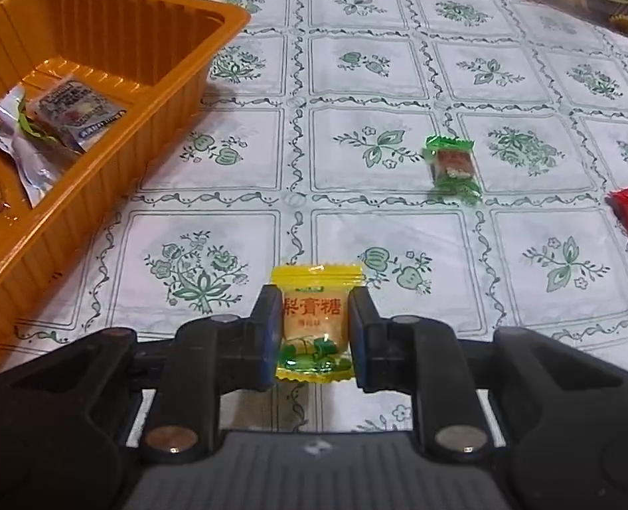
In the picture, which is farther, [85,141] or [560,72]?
[560,72]

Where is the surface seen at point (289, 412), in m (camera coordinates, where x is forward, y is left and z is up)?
(0.209, 0.010, -0.069)

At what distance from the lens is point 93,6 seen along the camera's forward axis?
11.66 inches

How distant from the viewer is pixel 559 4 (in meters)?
0.412

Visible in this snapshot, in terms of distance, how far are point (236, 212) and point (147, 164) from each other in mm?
65

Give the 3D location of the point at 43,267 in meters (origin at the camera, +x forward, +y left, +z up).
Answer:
(0.215, 0.131, -0.010)

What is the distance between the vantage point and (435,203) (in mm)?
272

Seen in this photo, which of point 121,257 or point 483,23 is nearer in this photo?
point 121,257

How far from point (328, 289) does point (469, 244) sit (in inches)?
5.12

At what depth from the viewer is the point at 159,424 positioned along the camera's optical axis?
2.67 inches

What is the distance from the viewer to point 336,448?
0.064 m

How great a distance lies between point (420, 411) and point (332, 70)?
1.005 ft

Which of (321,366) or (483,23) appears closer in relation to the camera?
(321,366)

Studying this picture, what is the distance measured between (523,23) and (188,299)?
0.377 m

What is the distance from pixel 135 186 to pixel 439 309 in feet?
0.593

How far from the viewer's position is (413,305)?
0.238 m

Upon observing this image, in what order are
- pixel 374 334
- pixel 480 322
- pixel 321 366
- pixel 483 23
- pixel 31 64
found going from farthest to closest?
1. pixel 483 23
2. pixel 31 64
3. pixel 480 322
4. pixel 321 366
5. pixel 374 334

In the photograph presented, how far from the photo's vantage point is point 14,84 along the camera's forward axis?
31.8cm

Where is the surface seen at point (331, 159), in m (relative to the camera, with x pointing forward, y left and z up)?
(0.288, -0.010, 0.056)

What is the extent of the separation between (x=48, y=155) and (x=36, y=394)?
0.226m

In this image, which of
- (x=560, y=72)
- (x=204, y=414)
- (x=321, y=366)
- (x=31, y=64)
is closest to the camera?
(x=204, y=414)

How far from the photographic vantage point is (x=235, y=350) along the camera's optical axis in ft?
0.334

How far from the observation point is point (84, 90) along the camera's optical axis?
28.4cm
